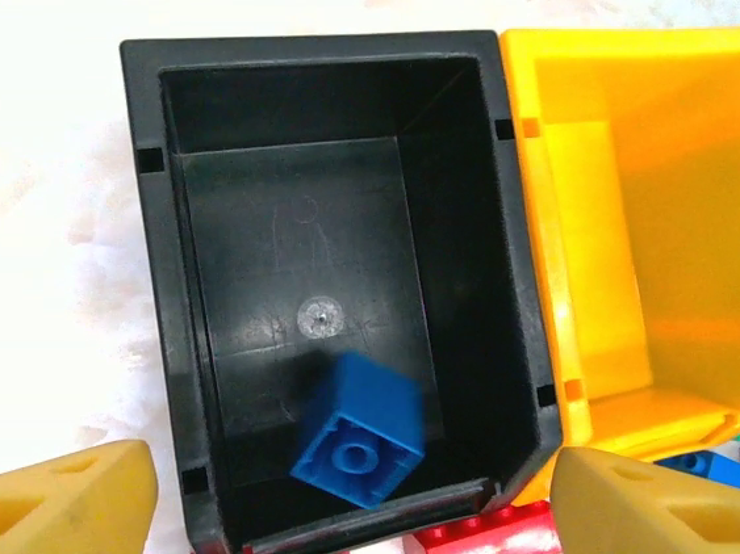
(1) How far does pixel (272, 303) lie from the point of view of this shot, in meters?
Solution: 0.222 meters.
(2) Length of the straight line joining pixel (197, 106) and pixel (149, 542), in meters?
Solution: 0.172 meters.
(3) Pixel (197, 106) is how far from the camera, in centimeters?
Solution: 17.3 centimeters.
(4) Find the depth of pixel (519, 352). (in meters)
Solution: 0.174 meters.
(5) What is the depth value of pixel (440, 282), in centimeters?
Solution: 22.3 centimeters.
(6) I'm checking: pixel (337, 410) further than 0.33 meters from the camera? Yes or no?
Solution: No.
